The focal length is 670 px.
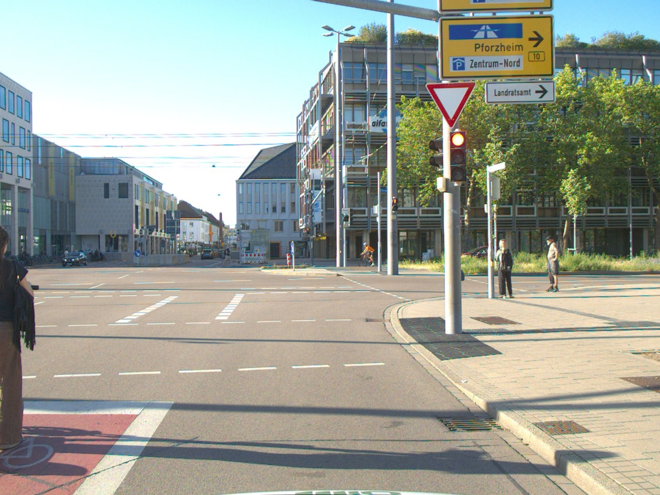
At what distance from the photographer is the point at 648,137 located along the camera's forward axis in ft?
218

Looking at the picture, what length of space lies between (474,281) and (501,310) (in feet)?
35.6

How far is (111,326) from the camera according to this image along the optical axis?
1212cm

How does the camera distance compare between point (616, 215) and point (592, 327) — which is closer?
point (592, 327)

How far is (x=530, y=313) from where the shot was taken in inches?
555

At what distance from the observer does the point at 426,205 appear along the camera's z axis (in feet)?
207

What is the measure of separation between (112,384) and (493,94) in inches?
296

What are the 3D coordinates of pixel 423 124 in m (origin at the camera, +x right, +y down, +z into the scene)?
(8.42, -10.53, 59.96)

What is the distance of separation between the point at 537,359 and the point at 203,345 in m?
4.69

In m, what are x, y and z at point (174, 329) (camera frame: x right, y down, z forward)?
(-2.73, 1.37, 11.63)

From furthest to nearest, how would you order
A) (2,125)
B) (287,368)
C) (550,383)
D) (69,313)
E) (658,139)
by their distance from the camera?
(2,125) > (658,139) > (69,313) > (287,368) > (550,383)

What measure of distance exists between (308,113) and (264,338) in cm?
6811

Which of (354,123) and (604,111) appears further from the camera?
(354,123)

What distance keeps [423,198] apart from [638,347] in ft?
178

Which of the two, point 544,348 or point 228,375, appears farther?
point 544,348

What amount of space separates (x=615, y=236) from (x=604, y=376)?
2875 inches

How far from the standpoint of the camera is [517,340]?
406 inches

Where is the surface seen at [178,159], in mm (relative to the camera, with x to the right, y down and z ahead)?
(-7631, -4255, 33319)

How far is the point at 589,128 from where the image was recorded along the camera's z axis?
201 ft

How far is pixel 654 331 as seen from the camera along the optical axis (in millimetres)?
10676

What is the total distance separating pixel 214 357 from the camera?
8890 millimetres

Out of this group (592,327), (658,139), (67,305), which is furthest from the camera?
(658,139)

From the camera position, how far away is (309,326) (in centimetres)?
1228
